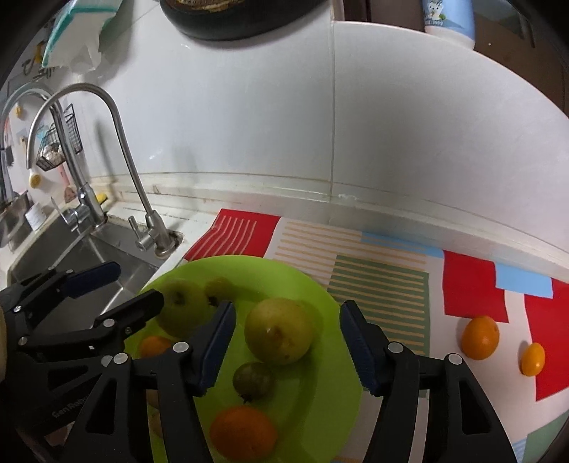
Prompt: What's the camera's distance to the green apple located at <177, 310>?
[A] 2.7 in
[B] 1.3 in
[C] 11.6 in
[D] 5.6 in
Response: D

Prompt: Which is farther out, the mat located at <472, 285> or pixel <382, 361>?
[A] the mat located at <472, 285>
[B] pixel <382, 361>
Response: A

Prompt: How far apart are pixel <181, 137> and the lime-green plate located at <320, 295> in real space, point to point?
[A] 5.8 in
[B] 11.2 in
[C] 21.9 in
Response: B

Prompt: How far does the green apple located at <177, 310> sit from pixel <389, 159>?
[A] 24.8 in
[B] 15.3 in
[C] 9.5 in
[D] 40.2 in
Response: C

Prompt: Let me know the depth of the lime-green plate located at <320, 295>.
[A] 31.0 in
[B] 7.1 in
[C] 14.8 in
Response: B

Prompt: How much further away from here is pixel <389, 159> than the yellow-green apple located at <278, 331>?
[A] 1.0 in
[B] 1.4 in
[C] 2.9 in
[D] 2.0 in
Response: C

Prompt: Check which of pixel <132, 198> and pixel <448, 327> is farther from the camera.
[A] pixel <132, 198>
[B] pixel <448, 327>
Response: A

